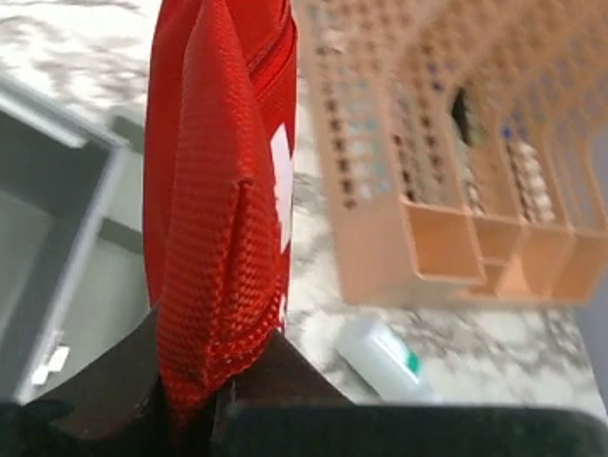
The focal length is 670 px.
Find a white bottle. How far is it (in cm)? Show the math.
Position in the image: (368, 345)
Edges: (370, 386), (407, 348)
Size in pixels = √((407 − 370)² + (386 − 348)²) = 53 px
Physical size ≈ 4.3 cm
Distance from the camera = focal length × physical size ÷ size in pixels = 670 × 4.3 ÷ 53 = 54.4 cm
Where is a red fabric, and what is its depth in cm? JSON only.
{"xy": [222, 80], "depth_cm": 9.4}
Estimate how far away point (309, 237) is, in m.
0.591
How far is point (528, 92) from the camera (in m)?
0.725
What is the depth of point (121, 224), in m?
0.459
